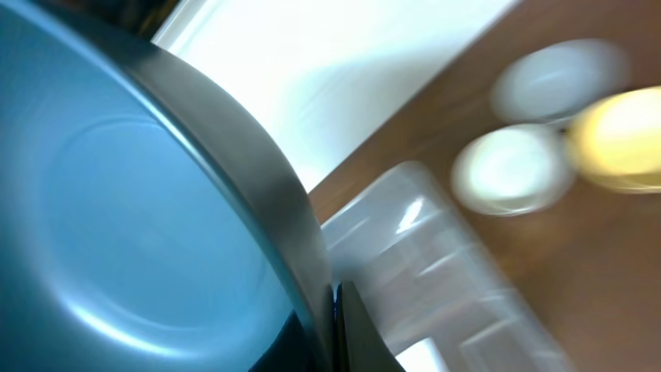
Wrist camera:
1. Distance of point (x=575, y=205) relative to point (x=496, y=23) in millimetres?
roughly 336 millimeters
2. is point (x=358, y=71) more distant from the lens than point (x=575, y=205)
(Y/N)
Y
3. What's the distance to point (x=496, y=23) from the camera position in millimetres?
roughly 558 millimeters
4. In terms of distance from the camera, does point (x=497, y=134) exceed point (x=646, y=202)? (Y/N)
Y
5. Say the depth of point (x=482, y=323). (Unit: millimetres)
roughly 415 millimeters
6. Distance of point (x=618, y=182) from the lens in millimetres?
roughly 380 millimeters
